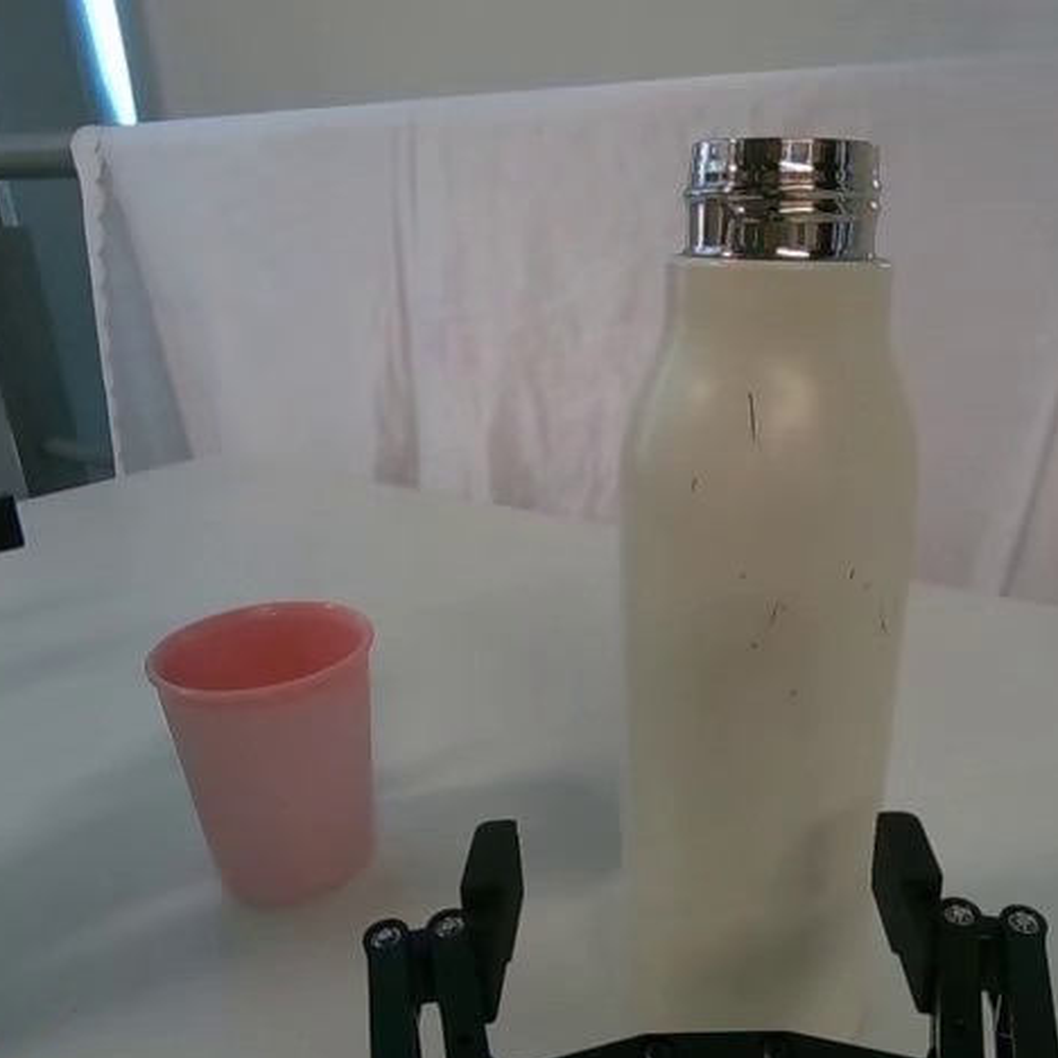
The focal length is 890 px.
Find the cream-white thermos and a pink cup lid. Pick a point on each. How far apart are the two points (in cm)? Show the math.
Cream-white thermos: pixel (772, 588), depth ≈ 17.7 cm
Pink cup lid: pixel (274, 742), depth ≈ 26.4 cm
Gap across the image ≈ 14.6 cm
Depth gap = 26.4 − 17.7 = 8.7 cm
Straight-line distance = √(gap across the image² + depth gap²) = √(14.6² + 8.7²) = 17.0 cm
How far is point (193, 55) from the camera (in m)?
1.111
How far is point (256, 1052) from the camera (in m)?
0.237
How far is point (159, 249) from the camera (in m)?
0.871
